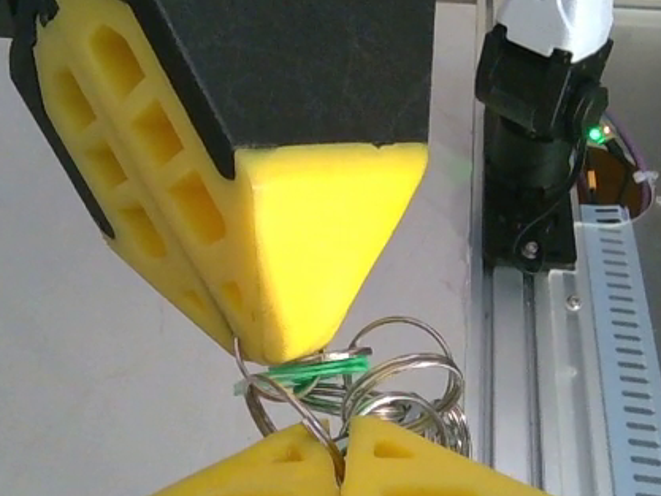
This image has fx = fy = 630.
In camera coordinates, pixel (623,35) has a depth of 0.660 m.
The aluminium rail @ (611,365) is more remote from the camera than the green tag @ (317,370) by 0.316 m.
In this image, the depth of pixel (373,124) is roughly 0.092 m.
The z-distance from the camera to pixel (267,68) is 0.082 m.
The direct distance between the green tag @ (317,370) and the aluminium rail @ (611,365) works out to 0.374 m.
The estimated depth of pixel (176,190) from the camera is 0.092 m.
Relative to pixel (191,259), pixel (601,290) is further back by 0.362 m.
